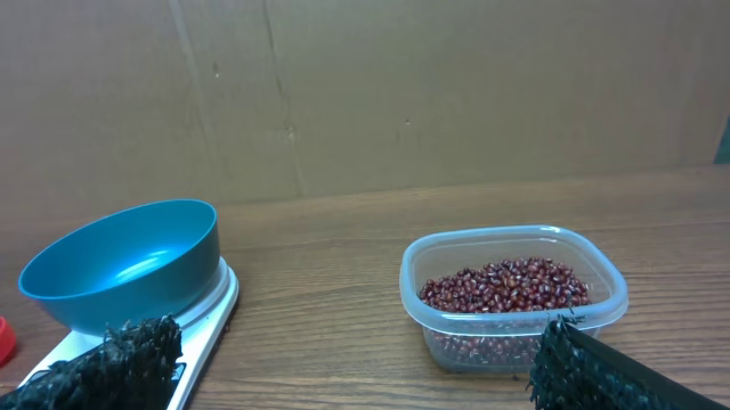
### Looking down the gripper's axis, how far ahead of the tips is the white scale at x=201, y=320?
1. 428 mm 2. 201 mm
2.

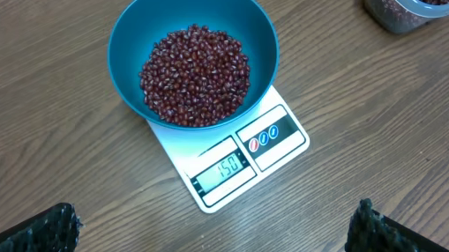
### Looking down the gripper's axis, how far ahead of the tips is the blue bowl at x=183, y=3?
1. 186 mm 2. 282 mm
2.

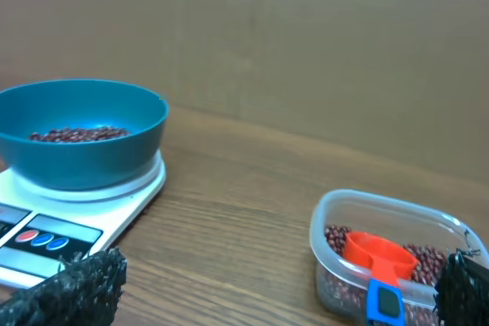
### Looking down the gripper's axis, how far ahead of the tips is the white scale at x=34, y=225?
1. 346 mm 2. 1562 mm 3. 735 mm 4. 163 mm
4.

